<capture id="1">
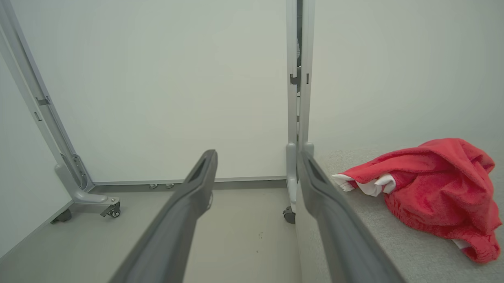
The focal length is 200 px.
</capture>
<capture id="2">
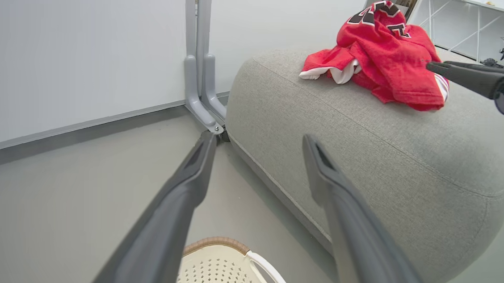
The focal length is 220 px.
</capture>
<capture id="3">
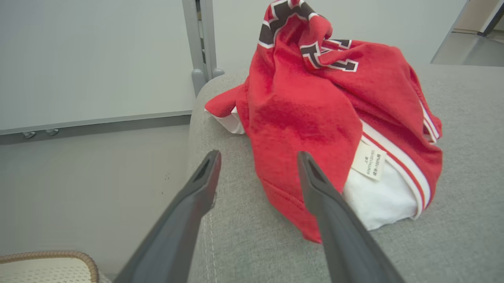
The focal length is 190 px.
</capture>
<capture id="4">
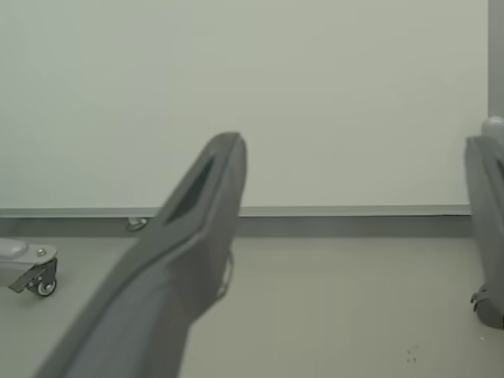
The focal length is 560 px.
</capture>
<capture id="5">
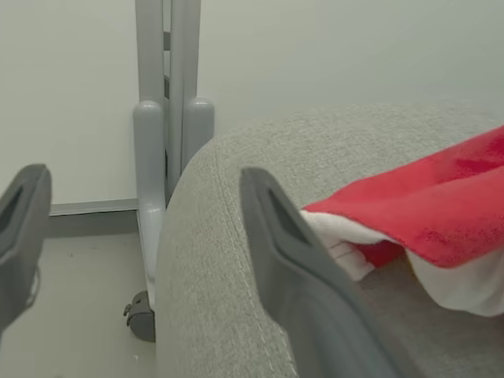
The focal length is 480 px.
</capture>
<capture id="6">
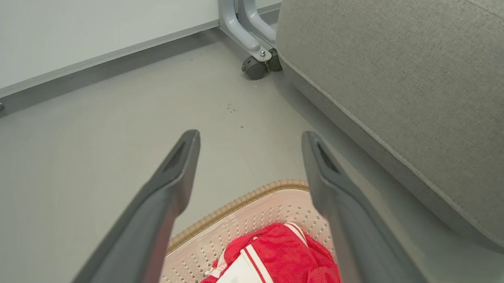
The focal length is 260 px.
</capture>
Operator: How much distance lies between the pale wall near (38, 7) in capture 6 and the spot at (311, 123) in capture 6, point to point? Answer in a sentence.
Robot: The real-world distance between the pale wall near (38, 7) in capture 6 and the spot at (311, 123) in capture 6 is approximately 23.1 inches.
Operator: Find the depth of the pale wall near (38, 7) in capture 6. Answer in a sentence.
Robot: Looking through the camera, the pale wall near (38, 7) in capture 6 is about 17.1 inches away.
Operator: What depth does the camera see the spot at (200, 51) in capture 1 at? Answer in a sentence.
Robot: The image puts the spot at (200, 51) in capture 1 at a depth of 26.5 inches.
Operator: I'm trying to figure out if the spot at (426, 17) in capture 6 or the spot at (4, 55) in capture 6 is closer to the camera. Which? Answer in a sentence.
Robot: The spot at (426, 17) in capture 6 and the spot at (4, 55) in capture 6 differ in depth, and the closer of them is the spot at (426, 17) in capture 6.
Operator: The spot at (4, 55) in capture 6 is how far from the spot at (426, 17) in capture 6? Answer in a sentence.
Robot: distance from the spot at (426, 17) in capture 6 to the spot at (4, 55) in capture 6 is roughly 27.6 inches
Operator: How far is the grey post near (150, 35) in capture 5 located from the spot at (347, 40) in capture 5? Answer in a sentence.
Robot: Measured point to point, the grey post near (150, 35) in capture 5 and the spot at (347, 40) in capture 5 are 9.8 inches apart.
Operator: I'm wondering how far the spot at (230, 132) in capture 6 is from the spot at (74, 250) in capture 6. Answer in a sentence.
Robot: A string stretched from the spot at (74, 250) in capture 6 to the spot at (230, 132) in capture 6 would measure 13.4 inches.
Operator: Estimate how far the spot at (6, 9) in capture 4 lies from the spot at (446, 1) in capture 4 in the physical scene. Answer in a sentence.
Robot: As the crow flies, the spot at (446, 1) in capture 4 to the spot at (6, 9) in capture 4 is 27.5 inches.
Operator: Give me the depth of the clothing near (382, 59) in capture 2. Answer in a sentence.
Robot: Seen from the camera, the clothing near (382, 59) in capture 2 lies at a depth of 12.9 inches.
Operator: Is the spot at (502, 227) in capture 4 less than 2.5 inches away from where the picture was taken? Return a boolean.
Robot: false
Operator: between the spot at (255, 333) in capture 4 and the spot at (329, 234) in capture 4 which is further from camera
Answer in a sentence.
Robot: Between the spot at (255, 333) in capture 4 and the spot at (329, 234) in capture 4, the greater distance from the camera belongs to the spot at (329, 234) in capture 4.
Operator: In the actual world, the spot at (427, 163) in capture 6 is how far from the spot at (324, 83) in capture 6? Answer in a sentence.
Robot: The vector from the spot at (427, 163) in capture 6 to the spot at (324, 83) in capture 6 has a length of 7.9 inches.
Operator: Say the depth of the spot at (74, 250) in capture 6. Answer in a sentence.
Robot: The spot at (74, 250) in capture 6 sits 15.9 inches from the camera.
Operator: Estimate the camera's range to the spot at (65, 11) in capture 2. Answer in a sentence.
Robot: The camera's distance to the spot at (65, 11) in capture 2 comes out to 17.1 inches.
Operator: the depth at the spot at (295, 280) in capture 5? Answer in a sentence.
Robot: In camera coordinates, the spot at (295, 280) in capture 5 has a depth of 3.5 inches.
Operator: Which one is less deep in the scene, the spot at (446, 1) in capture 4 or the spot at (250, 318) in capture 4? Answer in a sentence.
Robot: For the spot at (446, 1) in capture 4 versus the spot at (250, 318) in capture 4, closer to the camera is the spot at (446, 1) in capture 4.
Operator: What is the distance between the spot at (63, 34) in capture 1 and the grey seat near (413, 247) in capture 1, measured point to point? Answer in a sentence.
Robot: The direct distance between the spot at (63, 34) in capture 1 and the grey seat near (413, 247) in capture 1 works out to 42.9 inches.
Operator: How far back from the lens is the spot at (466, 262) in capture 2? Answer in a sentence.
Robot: The camera sees the spot at (466, 262) in capture 2 at a depth of 11.2 inches.
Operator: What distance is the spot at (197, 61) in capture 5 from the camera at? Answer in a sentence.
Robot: From the lens, the spot at (197, 61) in capture 5 is about 23.5 inches away.
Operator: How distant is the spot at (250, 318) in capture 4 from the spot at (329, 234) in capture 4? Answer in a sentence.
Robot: The distance from the spot at (329, 234) in capture 4 to the spot at (250, 318) in capture 4 is 8.7 inches.
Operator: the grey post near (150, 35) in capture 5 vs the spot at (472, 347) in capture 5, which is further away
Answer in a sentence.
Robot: Ranking the grey post near (150, 35) in capture 5 and the spot at (472, 347) in capture 5 by depth, the farther comes out as the grey post near (150, 35) in capture 5.
